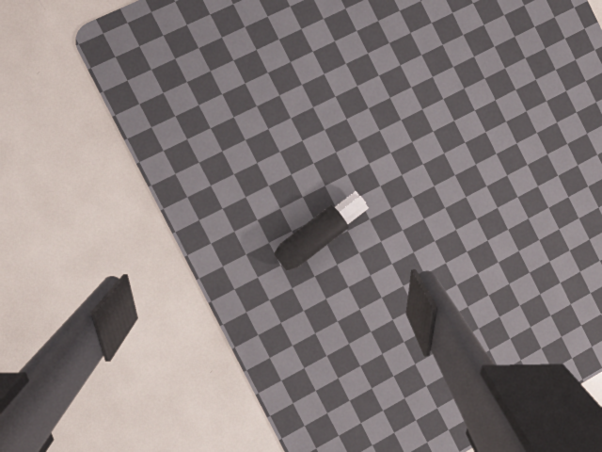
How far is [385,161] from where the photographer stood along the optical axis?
0.686 feet

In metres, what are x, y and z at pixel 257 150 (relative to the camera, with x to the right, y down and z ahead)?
(-0.025, -0.043, 0.203)

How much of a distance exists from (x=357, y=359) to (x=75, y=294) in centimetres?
16.0

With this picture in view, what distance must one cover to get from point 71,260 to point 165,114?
9.4 cm

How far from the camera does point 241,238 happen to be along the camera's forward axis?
0.662ft

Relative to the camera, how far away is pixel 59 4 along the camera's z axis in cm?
19.8

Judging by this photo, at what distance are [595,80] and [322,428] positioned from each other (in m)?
0.264

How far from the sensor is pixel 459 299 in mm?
211

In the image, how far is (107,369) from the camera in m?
0.196

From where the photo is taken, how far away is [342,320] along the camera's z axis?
0.205 m

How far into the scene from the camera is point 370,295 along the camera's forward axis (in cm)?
20.7

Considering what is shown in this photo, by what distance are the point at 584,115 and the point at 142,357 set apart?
295mm

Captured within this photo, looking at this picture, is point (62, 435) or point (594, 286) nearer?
point (62, 435)

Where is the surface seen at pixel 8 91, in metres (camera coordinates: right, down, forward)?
(-0.158, -0.072, 0.195)

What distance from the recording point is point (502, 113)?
0.706 ft
